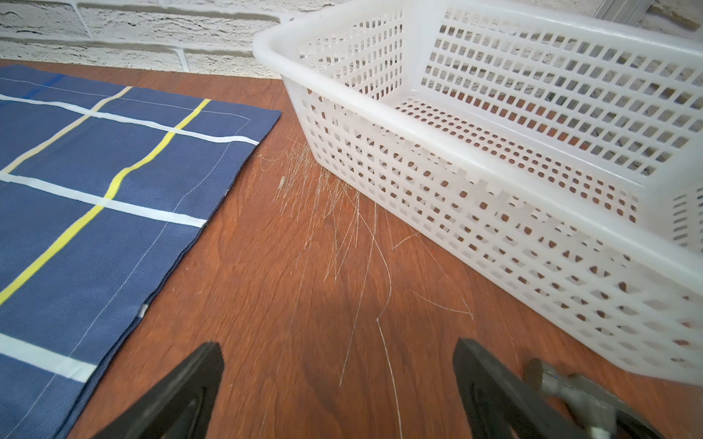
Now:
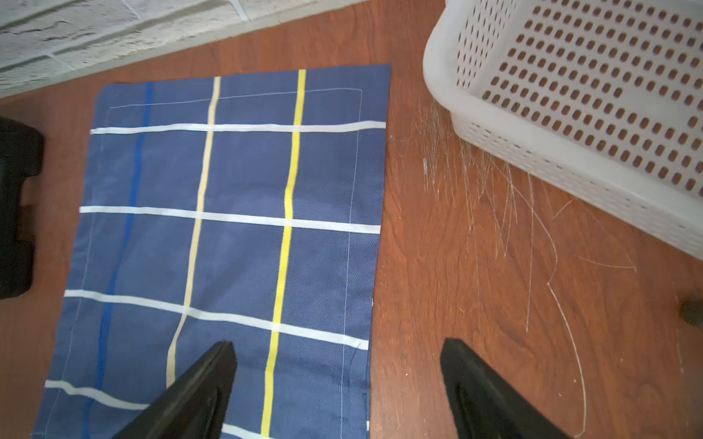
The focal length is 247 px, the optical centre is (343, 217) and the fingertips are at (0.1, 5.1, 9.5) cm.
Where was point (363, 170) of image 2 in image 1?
[218, 171]
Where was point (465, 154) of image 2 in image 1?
[322, 180]
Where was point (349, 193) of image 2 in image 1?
[191, 186]
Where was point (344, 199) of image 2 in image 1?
[182, 189]
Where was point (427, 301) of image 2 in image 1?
[222, 322]
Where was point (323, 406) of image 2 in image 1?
out of view
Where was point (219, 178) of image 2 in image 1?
[60, 149]
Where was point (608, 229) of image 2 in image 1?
[444, 268]
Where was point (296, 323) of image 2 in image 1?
[6, 330]
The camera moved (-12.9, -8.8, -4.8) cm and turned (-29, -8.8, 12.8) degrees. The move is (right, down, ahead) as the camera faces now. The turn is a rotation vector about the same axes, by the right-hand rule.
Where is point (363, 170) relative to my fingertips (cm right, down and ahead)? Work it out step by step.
Same point in image 1: (218, 171)
Lens distortion: small
Corrected for the turn = (218, 171) rotated by (29, 8.8, -12.8) degrees = (218, 58)
Shift in x = 218 - 363 = -145 px
Pixels from centre = 218 - 343 = -125 px
Depth = (focal length * move right - pixels from centre * move ahead) / shift = (247 * (-12.9) - (-125) * (-4.8)) / (-145) = (-3186.3 - 600) / (-145) = -3786.3 / (-145) = 26.1 cm
Right of the camera: about 2.2 cm
Down from the camera: about -4.7 cm
Offset = (right, down, depth) - fingertips = (2.2, -4.7, 26.1) - (0.1, 5.1, 9.5) = (2.1, -9.8, 16.6) cm
Would the fingertips close on that exact spot? no
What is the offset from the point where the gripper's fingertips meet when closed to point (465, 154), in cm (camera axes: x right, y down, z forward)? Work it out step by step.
Same point in image 1: (322, 180)
Lens distortion: small
Corrected for the turn = (322, 180) rotated by (29, 8.8, -12.8) degrees = (334, 32)
Shift in x = 334 - 465 = -131 px
Pixels from centre = 334 - 343 = -9 px
Depth = (focal length * move right - pixels from centre * move ahead) / shift = (247 * (-12.9) - (-9) * (-4.8)) / (-131) = (-3186.3 - 43.2) / (-131) = -3229.5 / (-131) = 24.7 cm
Right of the camera: about 12.3 cm
Down from the camera: about -6.0 cm
Offset = (right, down, depth) - fingertips = (12.3, -6.0, 24.7) - (0.1, 5.1, 9.5) = (12.2, -11.1, 15.2) cm
Would the fingertips close on that exact spot? no
